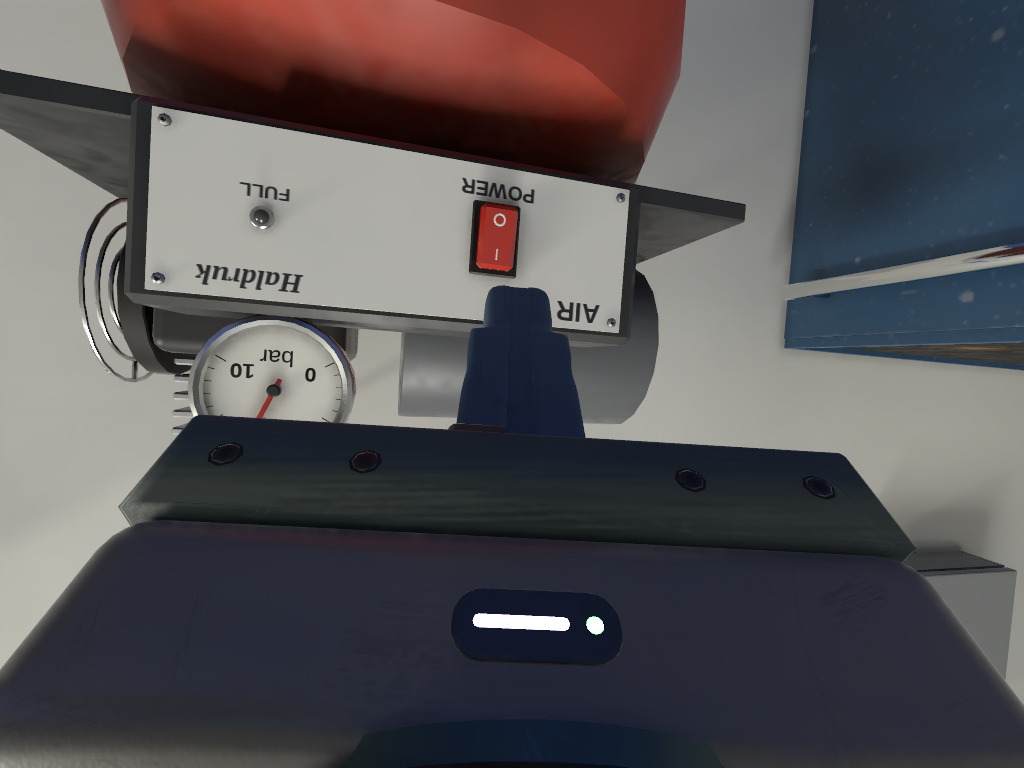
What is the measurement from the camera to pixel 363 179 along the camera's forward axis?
0.217 m

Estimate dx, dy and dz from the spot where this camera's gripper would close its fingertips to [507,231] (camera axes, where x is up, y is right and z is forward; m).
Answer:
(0.049, -0.004, 0.064)

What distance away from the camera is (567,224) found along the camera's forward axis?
9.55 inches

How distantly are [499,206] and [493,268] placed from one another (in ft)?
0.095

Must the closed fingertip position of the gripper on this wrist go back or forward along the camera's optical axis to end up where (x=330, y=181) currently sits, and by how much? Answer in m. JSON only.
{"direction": "forward", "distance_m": 0.052}

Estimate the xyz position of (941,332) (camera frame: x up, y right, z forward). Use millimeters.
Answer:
(65, 542, 592)

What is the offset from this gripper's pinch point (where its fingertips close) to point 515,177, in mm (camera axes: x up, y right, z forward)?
(79, 0, 73)

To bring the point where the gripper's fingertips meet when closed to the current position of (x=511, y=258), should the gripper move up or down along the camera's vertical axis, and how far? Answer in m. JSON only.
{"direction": "up", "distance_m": 0.037}

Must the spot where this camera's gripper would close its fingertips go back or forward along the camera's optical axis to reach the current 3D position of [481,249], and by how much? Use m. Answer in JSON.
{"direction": "forward", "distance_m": 0.063}

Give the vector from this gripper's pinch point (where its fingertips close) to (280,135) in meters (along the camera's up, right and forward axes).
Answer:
(0.086, -0.104, 0.046)

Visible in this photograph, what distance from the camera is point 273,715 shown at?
4.4 cm

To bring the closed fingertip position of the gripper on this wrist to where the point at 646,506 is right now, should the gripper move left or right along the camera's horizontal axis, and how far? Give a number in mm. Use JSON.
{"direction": "right", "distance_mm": 18}

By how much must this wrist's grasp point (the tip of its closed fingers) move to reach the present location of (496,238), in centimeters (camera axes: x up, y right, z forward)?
(4.5, -0.9, 6.3)

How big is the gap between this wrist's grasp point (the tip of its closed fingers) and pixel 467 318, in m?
0.075

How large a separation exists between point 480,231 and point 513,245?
17 millimetres

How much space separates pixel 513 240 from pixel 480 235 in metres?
0.016

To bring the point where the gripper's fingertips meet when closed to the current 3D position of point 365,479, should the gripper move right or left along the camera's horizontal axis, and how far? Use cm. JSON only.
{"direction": "left", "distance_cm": 2.3}

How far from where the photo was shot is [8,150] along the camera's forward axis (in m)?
0.552

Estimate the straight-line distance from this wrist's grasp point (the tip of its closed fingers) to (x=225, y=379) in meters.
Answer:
0.147

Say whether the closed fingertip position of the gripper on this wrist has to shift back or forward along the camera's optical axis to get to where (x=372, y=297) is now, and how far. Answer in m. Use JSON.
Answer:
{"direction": "forward", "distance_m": 0.059}
